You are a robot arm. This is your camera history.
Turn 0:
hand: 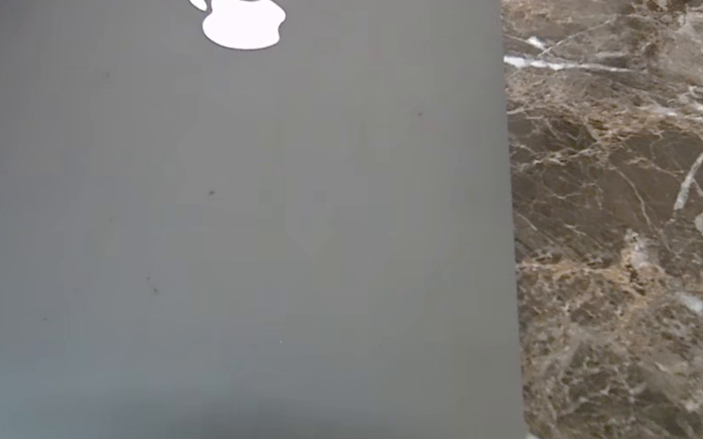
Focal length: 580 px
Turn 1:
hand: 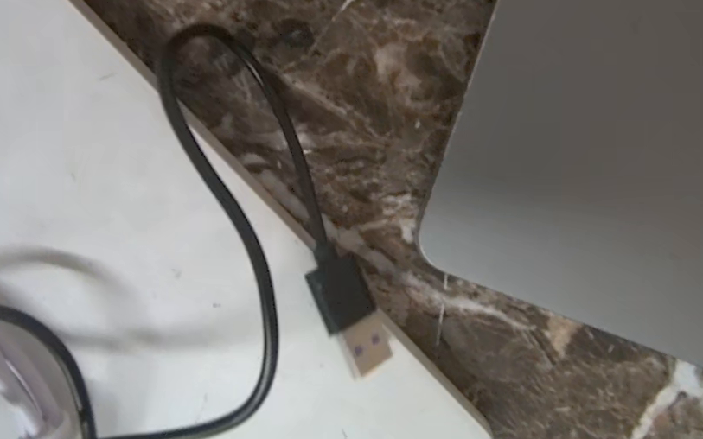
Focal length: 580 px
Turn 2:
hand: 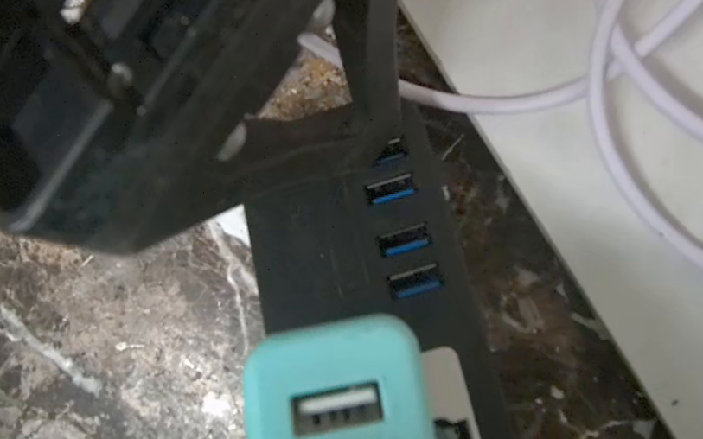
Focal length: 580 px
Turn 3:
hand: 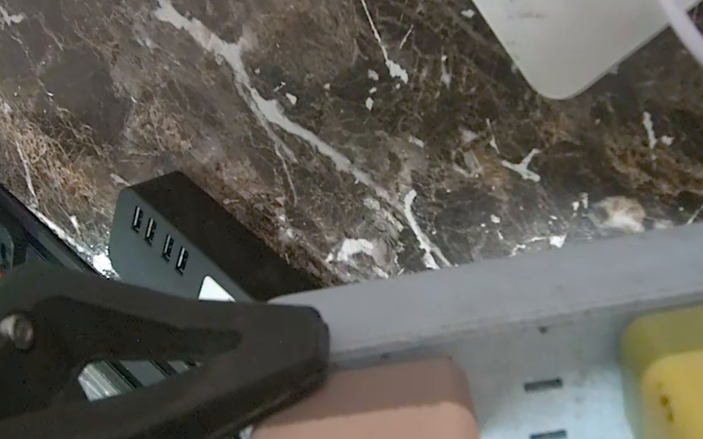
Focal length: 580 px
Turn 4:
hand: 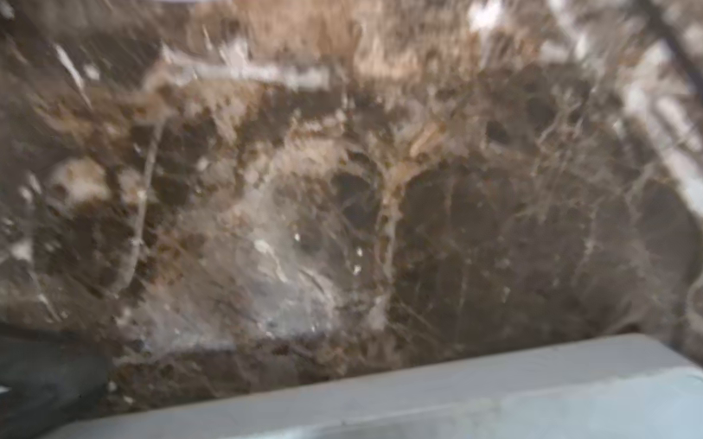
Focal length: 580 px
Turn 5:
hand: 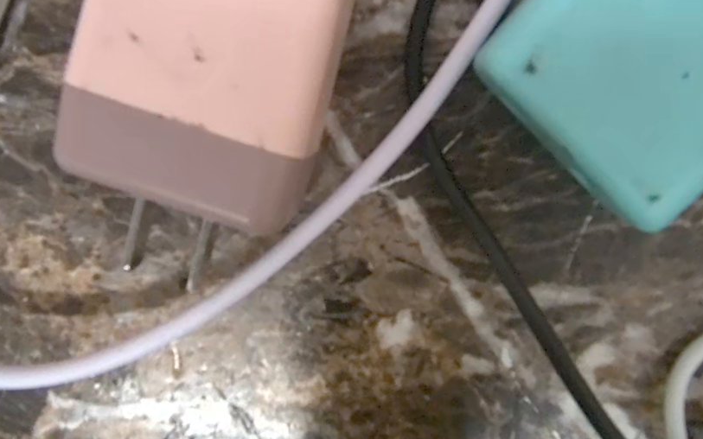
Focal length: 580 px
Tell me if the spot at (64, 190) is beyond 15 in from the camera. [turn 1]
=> No.
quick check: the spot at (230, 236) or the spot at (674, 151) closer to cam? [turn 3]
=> I'd say the spot at (674, 151).
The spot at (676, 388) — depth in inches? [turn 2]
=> Roughly 5.6 in.
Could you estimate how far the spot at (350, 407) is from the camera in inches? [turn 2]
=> I'd estimate 3.1 in.
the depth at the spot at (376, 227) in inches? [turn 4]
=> Estimated at 5.7 in.
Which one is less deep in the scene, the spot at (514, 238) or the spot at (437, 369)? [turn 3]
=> It's the spot at (437, 369).
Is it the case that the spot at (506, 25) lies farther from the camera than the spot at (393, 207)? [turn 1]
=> No.
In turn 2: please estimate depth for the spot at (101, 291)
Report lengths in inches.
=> It's about 7.7 in away.
